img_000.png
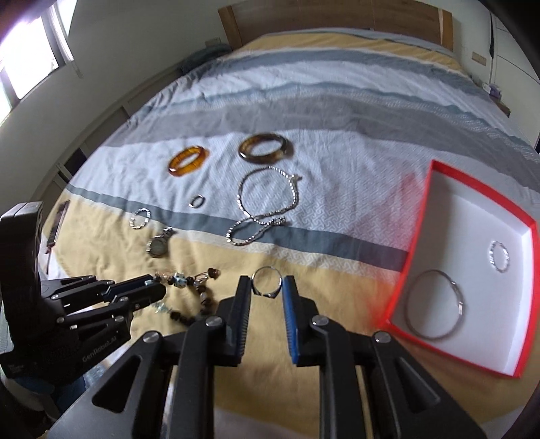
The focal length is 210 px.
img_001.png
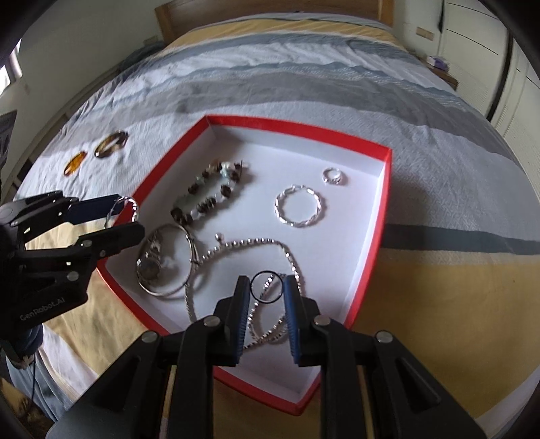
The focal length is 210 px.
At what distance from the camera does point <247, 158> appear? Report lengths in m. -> ~0.212 m
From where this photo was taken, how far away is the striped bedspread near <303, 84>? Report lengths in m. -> ~0.294 m
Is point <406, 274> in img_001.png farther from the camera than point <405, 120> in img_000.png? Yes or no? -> no
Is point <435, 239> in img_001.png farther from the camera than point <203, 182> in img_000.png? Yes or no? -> no
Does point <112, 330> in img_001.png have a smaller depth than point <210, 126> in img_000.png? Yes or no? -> yes
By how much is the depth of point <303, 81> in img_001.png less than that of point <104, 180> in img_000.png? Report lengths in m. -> 0.088 m
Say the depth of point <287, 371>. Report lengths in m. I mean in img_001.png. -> ~0.116 m
